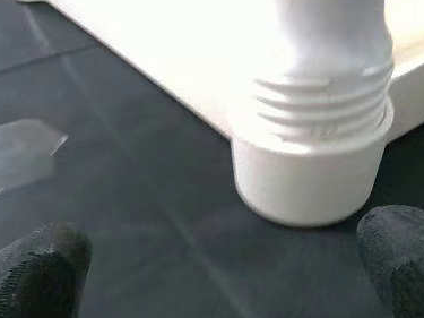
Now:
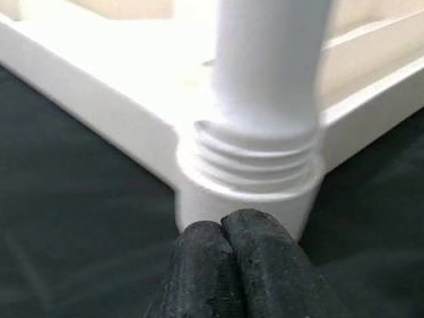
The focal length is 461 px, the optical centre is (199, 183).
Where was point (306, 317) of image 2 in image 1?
on the gripper
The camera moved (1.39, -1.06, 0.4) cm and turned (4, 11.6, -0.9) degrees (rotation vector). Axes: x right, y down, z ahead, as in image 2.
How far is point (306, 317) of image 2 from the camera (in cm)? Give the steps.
Match in image 1: it moves with the camera, so can't triangulate
Depth by eye ≈ 6.3 cm
